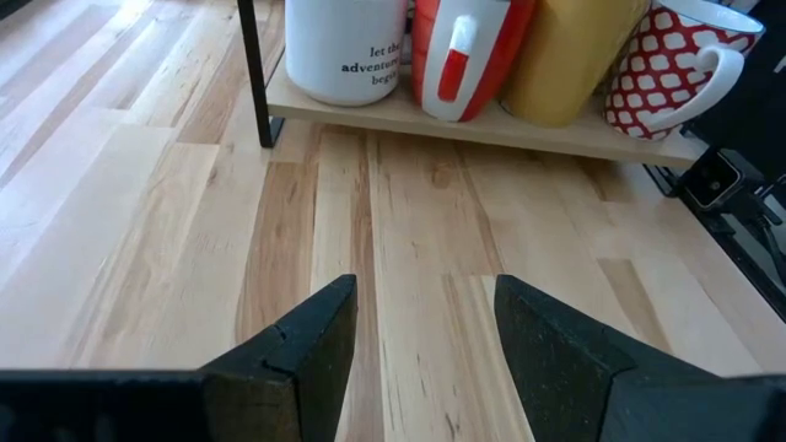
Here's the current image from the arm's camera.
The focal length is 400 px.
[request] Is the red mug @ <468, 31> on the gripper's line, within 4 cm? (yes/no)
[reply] No
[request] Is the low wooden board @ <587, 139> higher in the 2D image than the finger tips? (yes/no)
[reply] Yes
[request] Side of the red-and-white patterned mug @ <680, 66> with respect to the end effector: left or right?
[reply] right
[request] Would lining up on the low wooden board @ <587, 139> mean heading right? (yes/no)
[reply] Yes
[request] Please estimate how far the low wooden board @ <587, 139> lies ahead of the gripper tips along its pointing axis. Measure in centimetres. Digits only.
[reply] 27.6
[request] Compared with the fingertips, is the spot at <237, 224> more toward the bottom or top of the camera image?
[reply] Top
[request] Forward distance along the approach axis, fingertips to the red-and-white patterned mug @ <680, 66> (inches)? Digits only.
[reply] 9.6
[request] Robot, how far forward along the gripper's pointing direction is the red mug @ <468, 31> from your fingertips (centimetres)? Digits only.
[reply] 20.5
